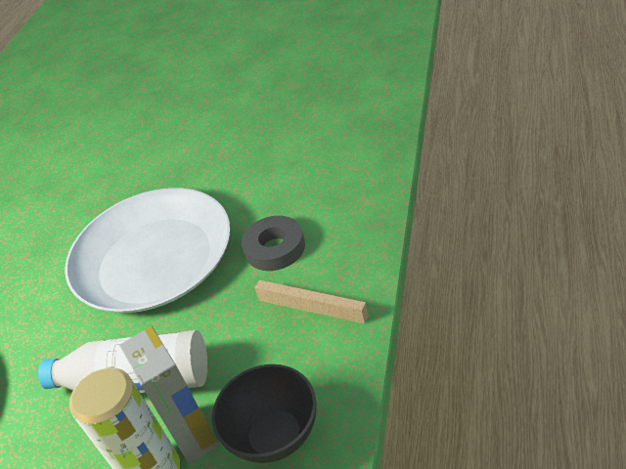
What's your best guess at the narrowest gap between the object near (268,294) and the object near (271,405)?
10 cm
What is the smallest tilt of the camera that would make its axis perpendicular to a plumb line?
43°
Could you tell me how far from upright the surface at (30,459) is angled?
90°
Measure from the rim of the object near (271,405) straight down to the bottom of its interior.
4 cm
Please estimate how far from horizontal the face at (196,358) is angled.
90°
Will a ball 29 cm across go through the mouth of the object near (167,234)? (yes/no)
no
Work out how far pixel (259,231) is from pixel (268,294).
10 cm
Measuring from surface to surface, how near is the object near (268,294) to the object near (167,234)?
6 cm
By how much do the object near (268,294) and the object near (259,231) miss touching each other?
3 cm
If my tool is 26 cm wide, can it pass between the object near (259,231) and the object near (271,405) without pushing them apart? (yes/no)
no
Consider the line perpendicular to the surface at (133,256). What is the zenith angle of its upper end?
0°
